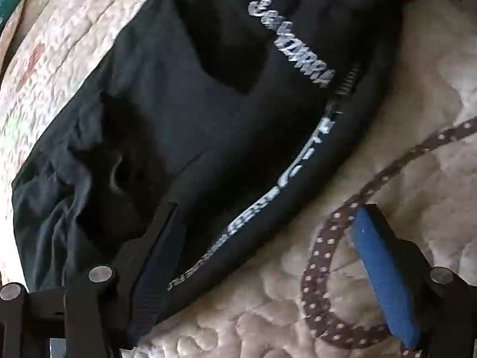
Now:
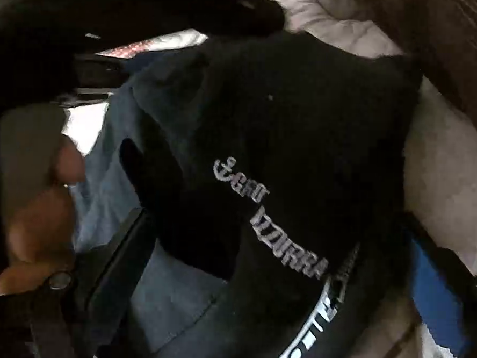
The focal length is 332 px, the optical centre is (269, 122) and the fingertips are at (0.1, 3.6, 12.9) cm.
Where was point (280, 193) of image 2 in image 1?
[300, 23]
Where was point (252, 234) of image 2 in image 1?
[274, 49]
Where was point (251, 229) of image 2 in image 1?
[274, 46]
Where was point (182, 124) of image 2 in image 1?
out of view
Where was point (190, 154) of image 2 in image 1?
out of view
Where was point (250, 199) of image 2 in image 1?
[276, 27]
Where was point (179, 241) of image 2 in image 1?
[211, 66]
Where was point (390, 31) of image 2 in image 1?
out of view
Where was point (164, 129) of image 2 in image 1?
out of view
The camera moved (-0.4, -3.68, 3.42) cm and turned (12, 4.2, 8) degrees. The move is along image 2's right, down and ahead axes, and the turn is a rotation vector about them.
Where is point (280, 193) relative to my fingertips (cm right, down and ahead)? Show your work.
Same point in image 1: (300, 23)
Lens distortion: small
With the camera's turn undone = (300, 23) rotated by (-12, -4.2, -8) degrees = (266, 94)
Parallax in y = 94 − 193 = -99 px
Pixels from centre = 94 − 122 = -28 px
Depth = (focal length × move down − pixels from centre × move ahead) / parallax = (332 × (-3.68) − (-28) × 3.42) / (-99) = (-1221.76 − (-95.76)) / (-99) = -1126 / (-99) = 11.4 cm
Right of the camera = (x − centre x) × depth / focal length = (280 − 269) × 11.4 / 332 = 0.4 cm
Down from the camera = (y − centre y) × depth / focal length = (193 − 122) × 11.4 / 332 = 2.4 cm
Offset = (right, down, depth) − fingertips = (0.4, 2.4, 11.4) − (0.1, 3.6, 12.9) = (0.3, -1.2, -1.5) cm
Between the fingers? maybe
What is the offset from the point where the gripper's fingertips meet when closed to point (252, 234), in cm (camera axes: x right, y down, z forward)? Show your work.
Same point in image 1: (274, 49)
Lens distortion: small
With the camera's turn undone = (274, 49) rotated by (-12, -4.2, -8) degrees = (245, 121)
Parallax in y = 121 − 234 = -113 px
Pixels from centre = 121 − 122 = -1 px
Depth = (focal length × move down − pixels from centre × move ahead) / parallax = (332 × (-3.68) − (-1) × 3.42) / (-113) = (-1221.76 − (-3.42)) / (-113) = -1218.34 / (-113) = 10.8 cm
Right of the camera ≈ -0.6 cm
Down from the camera ≈ 3.8 cm
Offset = (right, down, depth) − fingertips = (-0.6, 3.8, 10.8) − (0.1, 3.6, 12.9) = (-0.7, 0.2, -2.1) cm
Between the fingers? yes
